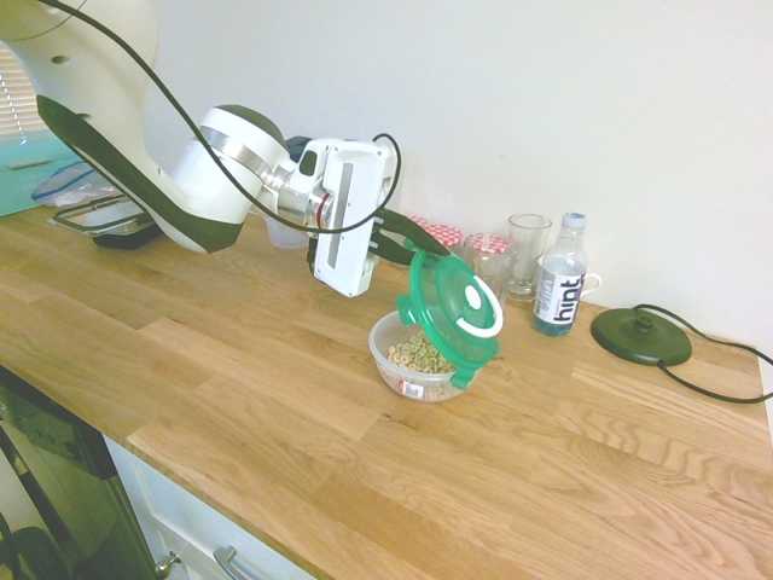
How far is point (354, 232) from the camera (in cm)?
59.4
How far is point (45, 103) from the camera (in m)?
0.374
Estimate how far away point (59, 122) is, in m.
0.375
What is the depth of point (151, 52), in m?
0.379
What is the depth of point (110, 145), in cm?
40.0
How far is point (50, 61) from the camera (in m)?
0.336
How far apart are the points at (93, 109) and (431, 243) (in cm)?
34.7
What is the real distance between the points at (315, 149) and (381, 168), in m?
0.083
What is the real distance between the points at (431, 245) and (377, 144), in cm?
13.5
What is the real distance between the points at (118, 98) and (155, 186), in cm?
9.8
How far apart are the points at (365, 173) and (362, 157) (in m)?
0.018
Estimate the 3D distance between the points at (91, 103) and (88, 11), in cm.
7.0
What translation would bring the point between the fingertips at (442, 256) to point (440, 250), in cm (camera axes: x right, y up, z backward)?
-0.4, 0.6, 1.3
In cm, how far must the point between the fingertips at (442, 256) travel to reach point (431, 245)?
2.1
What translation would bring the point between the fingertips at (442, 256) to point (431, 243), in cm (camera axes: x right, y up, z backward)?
-1.4, 1.5, 0.9
